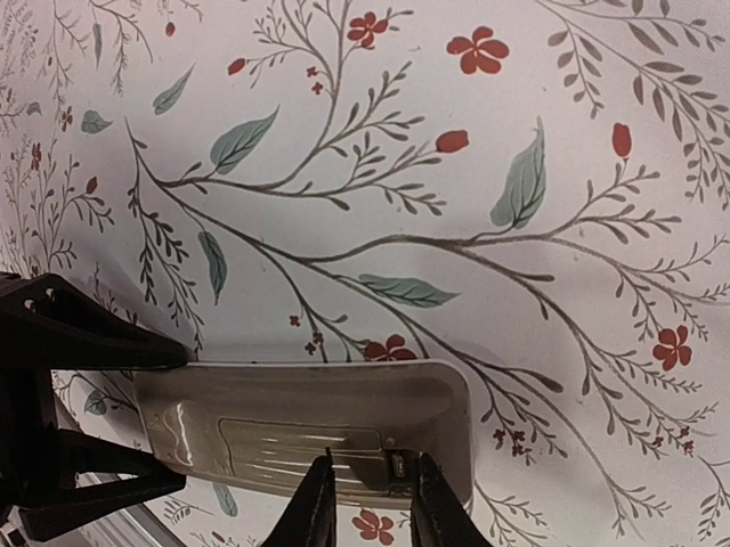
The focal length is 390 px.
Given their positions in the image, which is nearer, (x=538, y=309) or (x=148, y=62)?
(x=538, y=309)

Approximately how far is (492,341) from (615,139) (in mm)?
68

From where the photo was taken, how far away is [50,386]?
0.470ft

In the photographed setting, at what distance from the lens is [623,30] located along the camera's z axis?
8.2 centimetres

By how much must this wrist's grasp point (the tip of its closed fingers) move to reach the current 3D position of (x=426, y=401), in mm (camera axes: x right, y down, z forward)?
(14, -18, 4)

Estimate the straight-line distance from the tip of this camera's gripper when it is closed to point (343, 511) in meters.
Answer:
0.06

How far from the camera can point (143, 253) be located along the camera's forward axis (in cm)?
14.8

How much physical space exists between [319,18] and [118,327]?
140 millimetres

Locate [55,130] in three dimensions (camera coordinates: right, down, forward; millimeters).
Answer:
(-183, -83, 167)

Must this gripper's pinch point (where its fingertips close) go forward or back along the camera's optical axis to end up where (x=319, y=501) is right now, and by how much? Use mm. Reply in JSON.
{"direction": "back", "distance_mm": 23}

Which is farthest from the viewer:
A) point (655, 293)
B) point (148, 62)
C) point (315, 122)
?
point (148, 62)

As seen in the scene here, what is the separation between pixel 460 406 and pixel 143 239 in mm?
139

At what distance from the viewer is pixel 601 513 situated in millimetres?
100

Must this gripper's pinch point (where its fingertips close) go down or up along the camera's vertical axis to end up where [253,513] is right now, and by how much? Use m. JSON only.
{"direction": "down", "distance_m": 0.057}

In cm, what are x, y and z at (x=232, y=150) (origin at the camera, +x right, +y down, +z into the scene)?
(-4.7, -4.2, 12.7)

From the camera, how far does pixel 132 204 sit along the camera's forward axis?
147 mm

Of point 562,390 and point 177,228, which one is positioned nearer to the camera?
point 562,390

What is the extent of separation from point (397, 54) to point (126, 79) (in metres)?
0.13

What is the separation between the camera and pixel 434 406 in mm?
96

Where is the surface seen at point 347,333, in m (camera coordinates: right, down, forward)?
(-0.006, 0.019, 0.121)

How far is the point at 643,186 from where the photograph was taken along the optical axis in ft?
0.29

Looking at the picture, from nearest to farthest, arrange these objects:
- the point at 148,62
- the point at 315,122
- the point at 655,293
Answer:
the point at 655,293 → the point at 315,122 → the point at 148,62

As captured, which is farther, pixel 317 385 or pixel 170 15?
pixel 170 15

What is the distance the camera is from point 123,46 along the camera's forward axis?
142mm

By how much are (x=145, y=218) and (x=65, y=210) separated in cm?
7.6

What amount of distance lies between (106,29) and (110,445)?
0.21 metres

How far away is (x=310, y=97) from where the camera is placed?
115 mm
